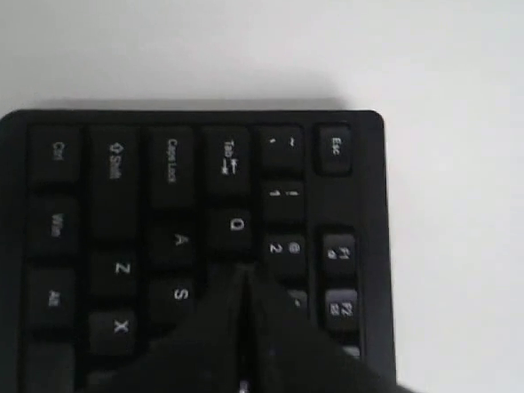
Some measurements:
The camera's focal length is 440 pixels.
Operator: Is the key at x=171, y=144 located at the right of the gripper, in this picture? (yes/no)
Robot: no
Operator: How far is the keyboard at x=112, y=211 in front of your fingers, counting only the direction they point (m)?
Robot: approximately 0.03 meters
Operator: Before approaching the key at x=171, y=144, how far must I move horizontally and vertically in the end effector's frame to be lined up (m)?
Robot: 0.02 meters left and 0.04 meters up
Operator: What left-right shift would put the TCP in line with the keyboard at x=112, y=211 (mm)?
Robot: 43 millimeters left
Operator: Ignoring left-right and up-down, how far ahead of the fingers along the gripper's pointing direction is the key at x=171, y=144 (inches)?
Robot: approximately 2 inches
